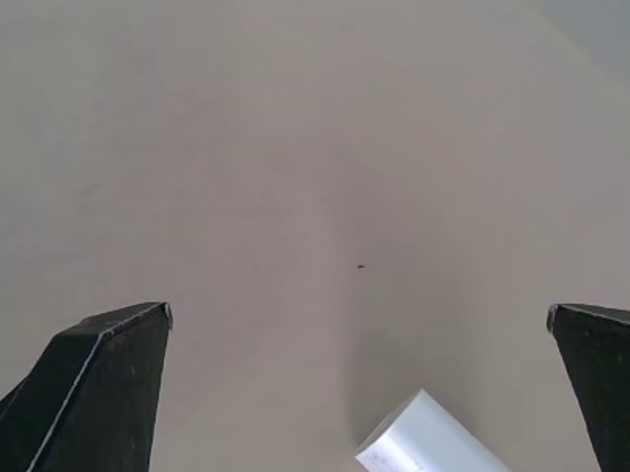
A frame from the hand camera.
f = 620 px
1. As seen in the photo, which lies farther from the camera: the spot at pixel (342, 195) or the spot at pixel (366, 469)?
spot at pixel (342, 195)
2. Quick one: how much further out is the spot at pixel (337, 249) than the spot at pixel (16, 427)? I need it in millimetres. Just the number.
170
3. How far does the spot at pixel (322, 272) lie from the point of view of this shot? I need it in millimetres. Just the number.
226
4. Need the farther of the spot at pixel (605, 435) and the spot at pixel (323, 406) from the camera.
spot at pixel (323, 406)
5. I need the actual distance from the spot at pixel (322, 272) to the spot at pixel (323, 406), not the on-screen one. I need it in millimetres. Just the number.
49
